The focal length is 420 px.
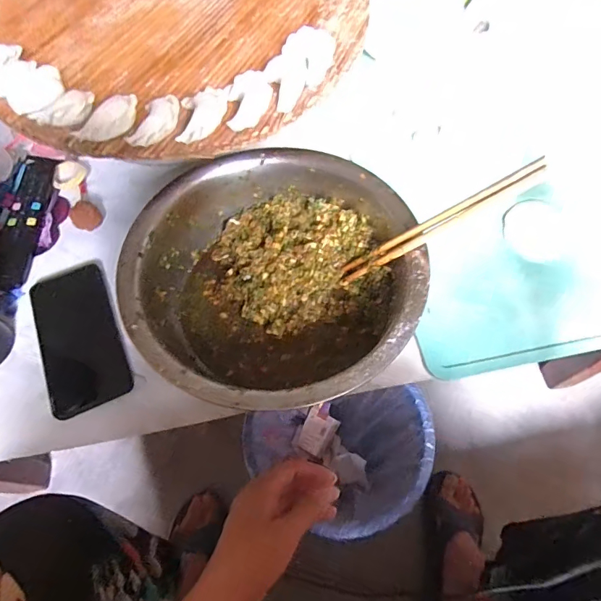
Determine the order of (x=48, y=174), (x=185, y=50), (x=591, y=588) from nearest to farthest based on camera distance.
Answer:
(x=591, y=588) → (x=185, y=50) → (x=48, y=174)

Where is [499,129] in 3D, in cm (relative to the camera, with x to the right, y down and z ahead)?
(26.3, -22.6, 55.4)

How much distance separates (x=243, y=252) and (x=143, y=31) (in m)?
0.262

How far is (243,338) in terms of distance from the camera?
42.7 cm

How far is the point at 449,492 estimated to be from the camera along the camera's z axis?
2.701 ft

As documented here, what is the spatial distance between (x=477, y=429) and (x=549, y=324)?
55.1cm

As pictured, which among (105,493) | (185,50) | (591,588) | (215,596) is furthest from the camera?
(105,493)

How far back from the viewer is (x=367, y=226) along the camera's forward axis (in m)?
0.440

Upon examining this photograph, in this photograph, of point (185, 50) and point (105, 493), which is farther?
point (105, 493)

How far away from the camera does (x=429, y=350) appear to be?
0.429m

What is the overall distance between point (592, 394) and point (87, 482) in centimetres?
109.8

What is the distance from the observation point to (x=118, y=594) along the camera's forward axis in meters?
0.345

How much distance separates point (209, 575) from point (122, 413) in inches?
6.73

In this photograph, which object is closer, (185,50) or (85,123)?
(85,123)

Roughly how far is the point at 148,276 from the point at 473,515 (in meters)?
0.753

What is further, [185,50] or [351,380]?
[185,50]

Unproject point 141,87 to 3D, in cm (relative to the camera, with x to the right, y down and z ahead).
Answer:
(-15.8, -21.1, 41.7)

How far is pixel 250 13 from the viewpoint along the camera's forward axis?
1.534 ft

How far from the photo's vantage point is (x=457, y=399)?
95.6 centimetres

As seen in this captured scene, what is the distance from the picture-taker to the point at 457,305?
45.1 cm

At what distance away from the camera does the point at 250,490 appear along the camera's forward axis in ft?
1.176

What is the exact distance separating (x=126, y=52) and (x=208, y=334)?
308mm

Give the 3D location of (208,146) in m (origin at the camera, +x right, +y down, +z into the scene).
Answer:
(-0.086, -0.143, 0.390)
